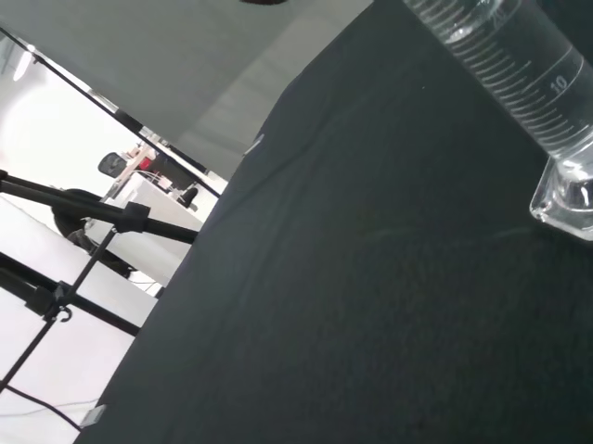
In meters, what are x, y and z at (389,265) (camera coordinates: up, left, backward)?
(-0.021, -0.045, -0.275)

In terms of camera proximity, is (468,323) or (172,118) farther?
(172,118)

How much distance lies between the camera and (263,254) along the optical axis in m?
0.445

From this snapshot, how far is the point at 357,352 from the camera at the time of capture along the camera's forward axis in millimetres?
248

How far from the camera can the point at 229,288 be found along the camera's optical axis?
1.510 feet

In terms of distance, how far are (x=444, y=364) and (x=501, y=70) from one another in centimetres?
10.0

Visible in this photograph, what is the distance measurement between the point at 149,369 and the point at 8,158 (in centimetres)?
768.6

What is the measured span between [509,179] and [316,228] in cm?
16.7

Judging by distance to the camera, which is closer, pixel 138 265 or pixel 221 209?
pixel 221 209

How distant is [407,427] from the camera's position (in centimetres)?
19.3

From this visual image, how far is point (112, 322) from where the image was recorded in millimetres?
1044

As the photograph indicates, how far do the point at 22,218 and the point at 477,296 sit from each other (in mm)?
2544

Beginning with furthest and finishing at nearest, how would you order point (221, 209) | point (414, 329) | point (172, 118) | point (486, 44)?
point (172, 118)
point (221, 209)
point (414, 329)
point (486, 44)

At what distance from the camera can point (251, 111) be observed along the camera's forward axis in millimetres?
2197

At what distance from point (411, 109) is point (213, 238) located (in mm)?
308

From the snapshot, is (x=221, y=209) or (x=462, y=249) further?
(x=221, y=209)

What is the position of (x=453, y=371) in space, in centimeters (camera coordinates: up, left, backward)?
(-5.1, -5.3, -19.3)

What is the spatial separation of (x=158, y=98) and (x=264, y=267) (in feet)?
6.541

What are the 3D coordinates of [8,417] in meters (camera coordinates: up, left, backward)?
(-0.653, 0.957, -1.906)

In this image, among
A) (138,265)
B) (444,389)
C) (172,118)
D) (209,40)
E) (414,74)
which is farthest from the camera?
(138,265)

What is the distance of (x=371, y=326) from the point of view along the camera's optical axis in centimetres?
25.2

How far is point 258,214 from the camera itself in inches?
21.06

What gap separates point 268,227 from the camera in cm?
48.2
